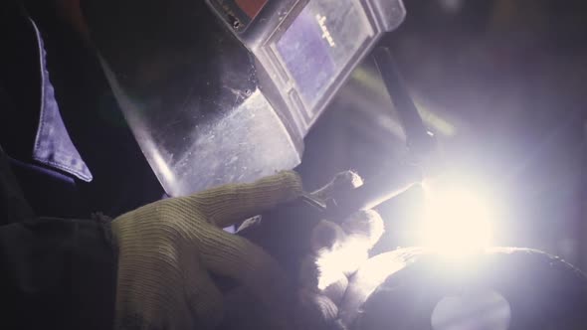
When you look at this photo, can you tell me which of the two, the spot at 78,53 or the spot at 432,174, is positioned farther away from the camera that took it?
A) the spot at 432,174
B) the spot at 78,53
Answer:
B)
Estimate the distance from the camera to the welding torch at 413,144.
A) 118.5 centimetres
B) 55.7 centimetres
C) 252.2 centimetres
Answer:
B)
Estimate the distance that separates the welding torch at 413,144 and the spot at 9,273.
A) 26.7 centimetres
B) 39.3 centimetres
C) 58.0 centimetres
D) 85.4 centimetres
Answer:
B)
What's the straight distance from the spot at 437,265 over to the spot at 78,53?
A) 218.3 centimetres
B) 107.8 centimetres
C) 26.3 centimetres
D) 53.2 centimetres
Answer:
D)
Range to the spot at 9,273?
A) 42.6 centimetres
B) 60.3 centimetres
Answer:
A)
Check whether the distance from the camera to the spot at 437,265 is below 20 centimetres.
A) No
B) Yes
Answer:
A)
